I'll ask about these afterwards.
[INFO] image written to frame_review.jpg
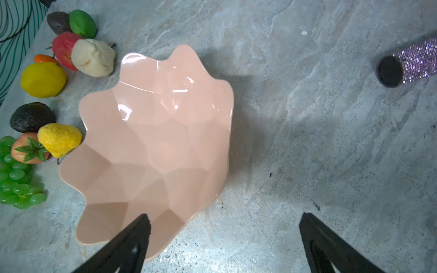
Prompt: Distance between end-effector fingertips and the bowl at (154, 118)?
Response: Approximately 219 mm.

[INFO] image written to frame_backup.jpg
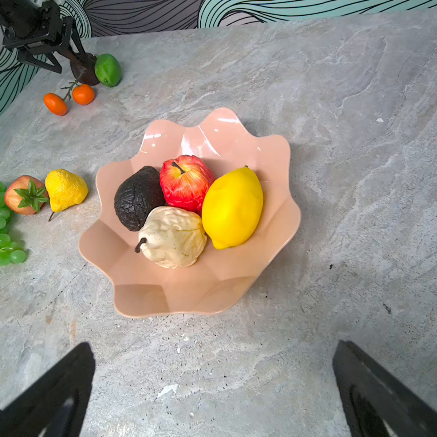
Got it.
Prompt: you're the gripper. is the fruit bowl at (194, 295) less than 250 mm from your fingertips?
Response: Yes.

